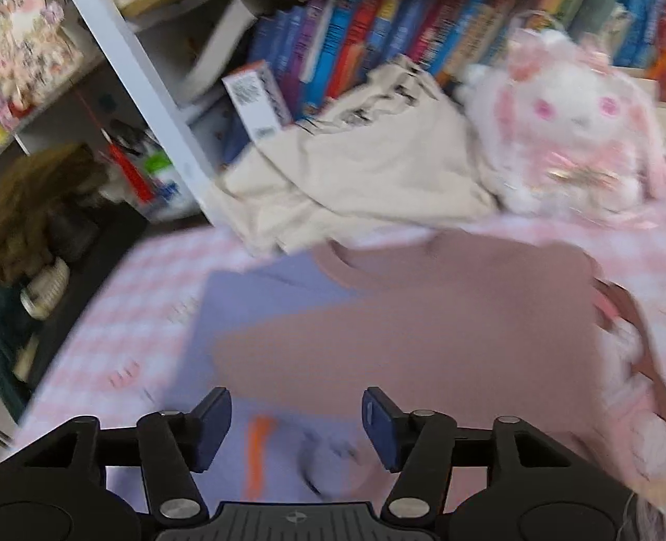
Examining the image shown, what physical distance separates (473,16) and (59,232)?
63.0cm

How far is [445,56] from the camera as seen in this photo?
384 millimetres

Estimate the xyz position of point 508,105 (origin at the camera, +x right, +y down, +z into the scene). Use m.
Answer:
(0.157, -0.146, 0.298)

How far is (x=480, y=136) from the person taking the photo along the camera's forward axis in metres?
0.345

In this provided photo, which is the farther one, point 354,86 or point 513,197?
point 354,86

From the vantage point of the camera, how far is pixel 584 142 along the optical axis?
0.890ft

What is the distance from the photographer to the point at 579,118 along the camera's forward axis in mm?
260

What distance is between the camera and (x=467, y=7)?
1.101 ft

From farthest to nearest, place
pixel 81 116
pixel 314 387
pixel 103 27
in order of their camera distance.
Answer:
pixel 81 116, pixel 103 27, pixel 314 387

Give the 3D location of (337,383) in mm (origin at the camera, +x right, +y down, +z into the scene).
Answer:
(4, 80, 272)

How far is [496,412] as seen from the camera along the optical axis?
220 millimetres

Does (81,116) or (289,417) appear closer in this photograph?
(289,417)

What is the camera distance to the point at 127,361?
38.3cm

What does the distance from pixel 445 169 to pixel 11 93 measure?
2.290 ft

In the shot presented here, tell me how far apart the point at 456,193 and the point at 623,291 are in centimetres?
18.4

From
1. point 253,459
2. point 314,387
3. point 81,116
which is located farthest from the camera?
point 81,116

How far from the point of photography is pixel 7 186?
488 millimetres

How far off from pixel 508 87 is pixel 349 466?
0.328 meters

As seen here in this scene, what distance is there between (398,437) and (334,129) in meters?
0.391

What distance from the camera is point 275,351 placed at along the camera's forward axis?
309 mm

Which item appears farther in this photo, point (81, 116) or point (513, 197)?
point (81, 116)

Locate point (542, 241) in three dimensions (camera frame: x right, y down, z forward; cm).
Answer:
(19.4, -3.0, 32.3)

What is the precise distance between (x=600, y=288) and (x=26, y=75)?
71.4 centimetres
